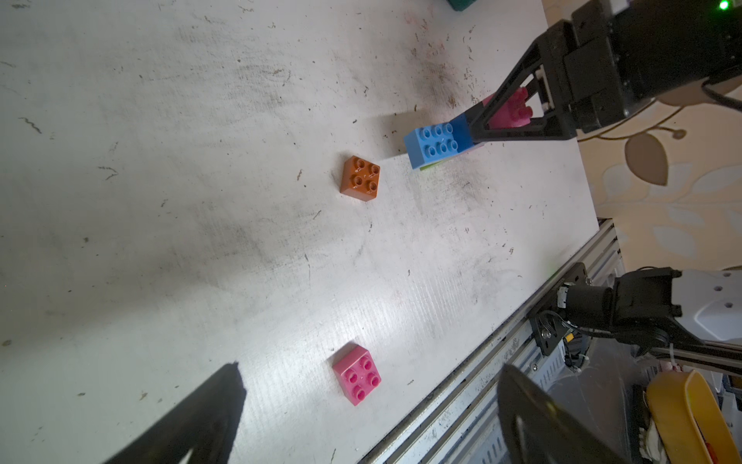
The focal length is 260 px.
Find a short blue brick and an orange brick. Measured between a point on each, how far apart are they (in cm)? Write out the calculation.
Short blue brick: at (431, 144), depth ≈ 24.8 cm
Orange brick: at (359, 184), depth ≈ 24.3 cm
Gap across the image ≈ 7.8 cm
Depth gap = 24.8 - 24.3 = 0.5 cm
Total distance = √(gap across the image² + depth gap²) = √(7.8² + 0.5²) = 7.8 cm
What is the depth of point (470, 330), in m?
0.33
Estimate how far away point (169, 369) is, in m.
0.18
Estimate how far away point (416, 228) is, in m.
0.30
